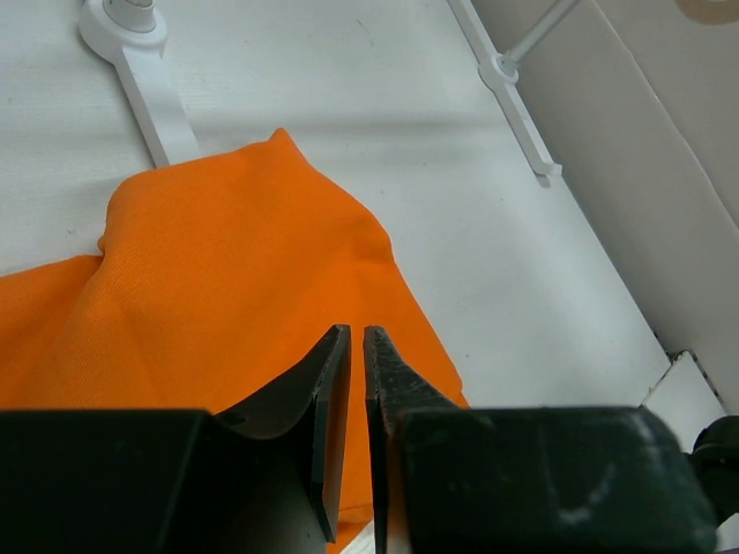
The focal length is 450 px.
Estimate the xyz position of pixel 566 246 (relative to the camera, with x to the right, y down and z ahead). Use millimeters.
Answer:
(265, -51, 617)

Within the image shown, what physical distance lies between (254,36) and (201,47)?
0.065 meters

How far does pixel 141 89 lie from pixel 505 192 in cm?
42.9

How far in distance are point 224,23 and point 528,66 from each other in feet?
1.696

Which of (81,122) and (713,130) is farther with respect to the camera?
(713,130)

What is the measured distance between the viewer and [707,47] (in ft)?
1.897

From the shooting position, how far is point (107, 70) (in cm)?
34.3

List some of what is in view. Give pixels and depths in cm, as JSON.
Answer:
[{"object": "worktop", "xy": [520, 277], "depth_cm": 53.1}, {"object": "trousers", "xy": [231, 266], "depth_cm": 27.4}]

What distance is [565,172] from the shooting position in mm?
743

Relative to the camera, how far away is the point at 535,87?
74.2 centimetres

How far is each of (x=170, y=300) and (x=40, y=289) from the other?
72mm

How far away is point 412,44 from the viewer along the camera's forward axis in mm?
604

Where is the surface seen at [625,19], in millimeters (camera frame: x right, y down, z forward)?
(357, -374, 632)

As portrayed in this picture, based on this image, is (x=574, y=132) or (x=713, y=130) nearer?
(x=713, y=130)

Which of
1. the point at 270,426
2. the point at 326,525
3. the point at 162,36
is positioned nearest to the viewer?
the point at 270,426

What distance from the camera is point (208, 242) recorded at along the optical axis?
26.9cm

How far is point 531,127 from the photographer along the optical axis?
0.656 m

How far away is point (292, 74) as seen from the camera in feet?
1.496
